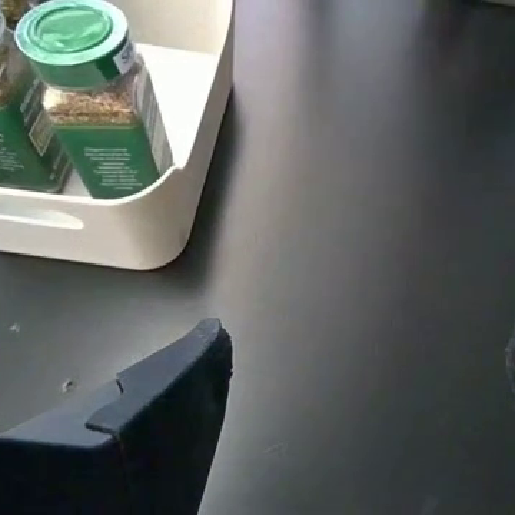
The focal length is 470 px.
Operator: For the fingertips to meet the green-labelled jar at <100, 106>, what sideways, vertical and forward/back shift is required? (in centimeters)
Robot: left: 11.2 / up: 5.1 / forward: 12.1
